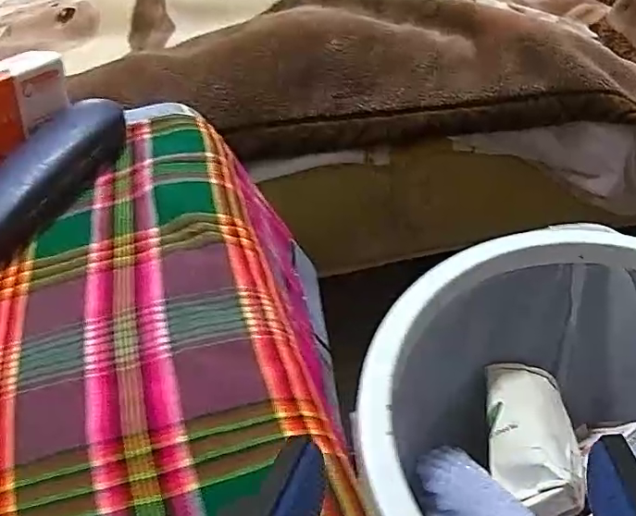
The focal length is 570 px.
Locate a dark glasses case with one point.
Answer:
(37, 178)

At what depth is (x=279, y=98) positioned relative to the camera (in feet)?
1.943

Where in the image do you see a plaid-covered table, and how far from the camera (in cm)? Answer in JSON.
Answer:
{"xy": [116, 354], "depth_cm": 23.7}

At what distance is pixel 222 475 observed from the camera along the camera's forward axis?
191 mm

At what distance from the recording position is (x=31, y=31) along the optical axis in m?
0.867

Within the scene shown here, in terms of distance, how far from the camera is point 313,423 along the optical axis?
8.33 inches

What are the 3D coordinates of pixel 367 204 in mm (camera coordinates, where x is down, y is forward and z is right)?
(-61, 652, 56)

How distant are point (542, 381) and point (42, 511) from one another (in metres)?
0.252

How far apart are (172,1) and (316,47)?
40.3 centimetres

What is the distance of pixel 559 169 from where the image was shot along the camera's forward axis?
64.7 cm

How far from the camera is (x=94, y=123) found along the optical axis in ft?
1.166

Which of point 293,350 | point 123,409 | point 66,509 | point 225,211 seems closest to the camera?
point 66,509

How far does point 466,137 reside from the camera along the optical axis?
24.92 inches

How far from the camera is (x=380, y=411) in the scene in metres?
0.206

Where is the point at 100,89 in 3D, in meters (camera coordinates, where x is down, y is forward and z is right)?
(-0.187, 0.589, -0.252)

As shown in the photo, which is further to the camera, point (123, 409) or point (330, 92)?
point (330, 92)

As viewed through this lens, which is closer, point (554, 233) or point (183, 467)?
point (183, 467)

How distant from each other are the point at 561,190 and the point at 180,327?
22.51 inches

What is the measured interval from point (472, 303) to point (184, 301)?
0.140 m
